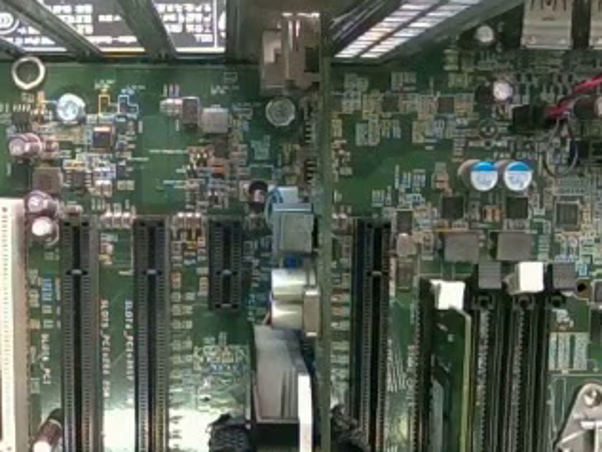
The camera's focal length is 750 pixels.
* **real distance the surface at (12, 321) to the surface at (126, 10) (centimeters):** 10
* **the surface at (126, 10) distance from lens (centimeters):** 13
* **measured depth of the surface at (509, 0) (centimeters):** 12
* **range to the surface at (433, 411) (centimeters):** 22
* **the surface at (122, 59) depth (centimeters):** 20
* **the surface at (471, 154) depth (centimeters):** 22
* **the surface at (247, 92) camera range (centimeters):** 21
